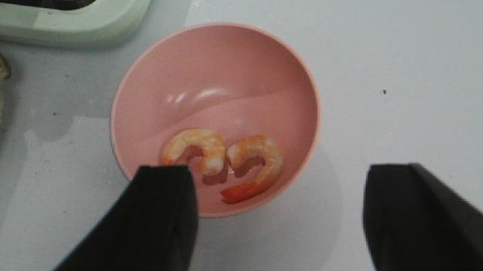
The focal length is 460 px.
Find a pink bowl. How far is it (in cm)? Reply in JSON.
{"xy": [227, 78], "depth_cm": 35.3}
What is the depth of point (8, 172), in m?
0.340
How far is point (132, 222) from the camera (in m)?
0.090
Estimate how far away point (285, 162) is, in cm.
32.2
